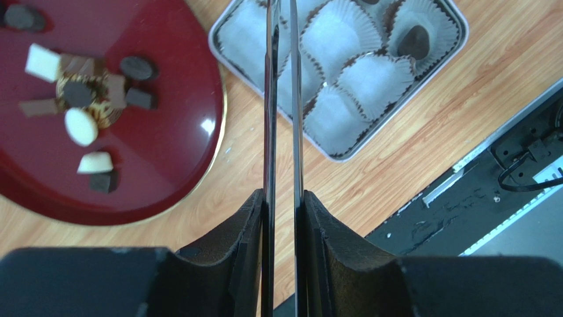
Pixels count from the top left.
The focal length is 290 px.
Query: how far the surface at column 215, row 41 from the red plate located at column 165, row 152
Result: approx. 14.6 centimeters
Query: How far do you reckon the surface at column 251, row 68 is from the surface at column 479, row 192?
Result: approx. 33.1 centimeters
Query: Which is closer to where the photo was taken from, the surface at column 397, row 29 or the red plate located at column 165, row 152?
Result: the surface at column 397, row 29
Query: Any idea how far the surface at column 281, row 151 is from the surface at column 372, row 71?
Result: approx. 13.5 centimeters
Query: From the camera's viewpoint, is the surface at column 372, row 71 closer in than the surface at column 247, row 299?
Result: no
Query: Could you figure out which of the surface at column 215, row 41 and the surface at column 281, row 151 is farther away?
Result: the surface at column 281, row 151
